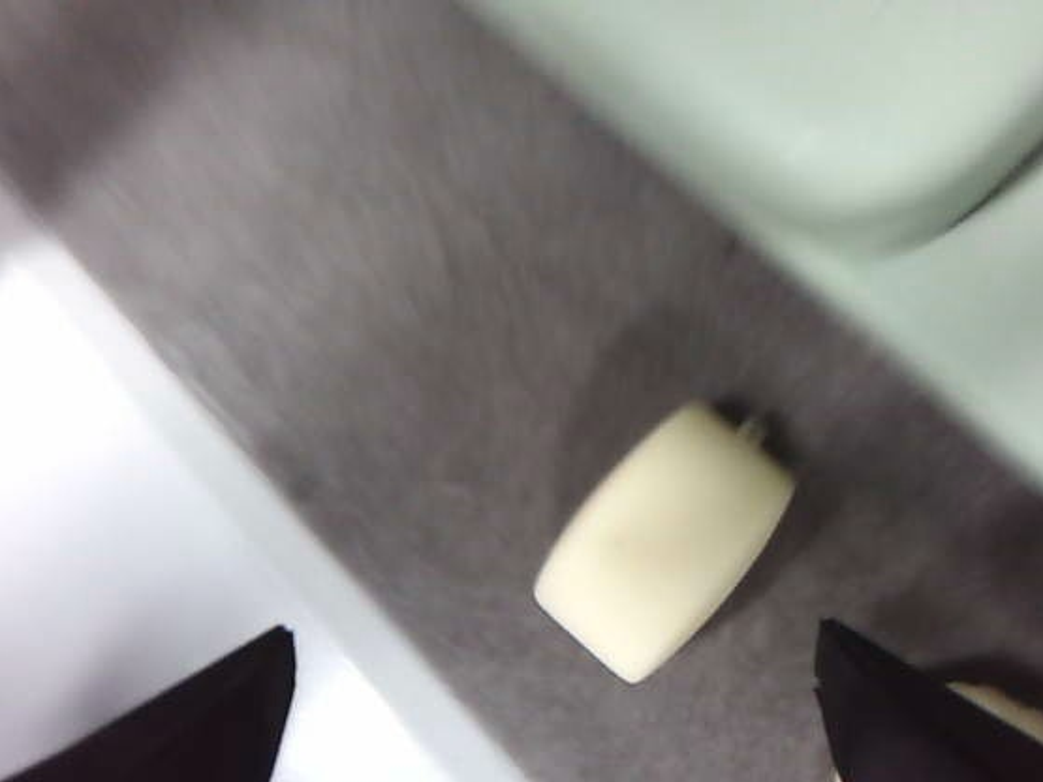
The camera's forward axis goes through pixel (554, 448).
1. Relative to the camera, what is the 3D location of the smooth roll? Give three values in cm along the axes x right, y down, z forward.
2.3, 2.0, 17.6
